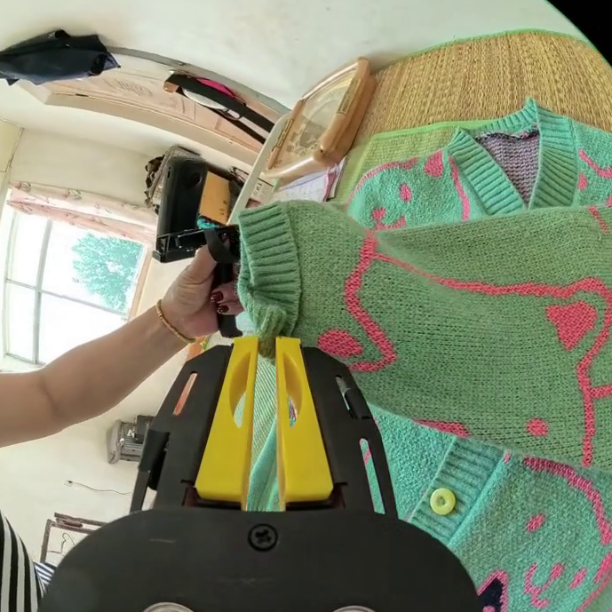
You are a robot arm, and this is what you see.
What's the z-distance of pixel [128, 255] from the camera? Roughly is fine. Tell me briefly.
Estimated at 2.8 m.
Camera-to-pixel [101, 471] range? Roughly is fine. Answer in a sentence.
It's 2.5 m away.
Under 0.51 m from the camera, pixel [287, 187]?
No.
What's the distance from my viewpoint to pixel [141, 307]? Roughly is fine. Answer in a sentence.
I'd say 3.0 m.
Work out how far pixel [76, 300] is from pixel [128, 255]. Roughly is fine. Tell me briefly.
Roughly 1.1 m.
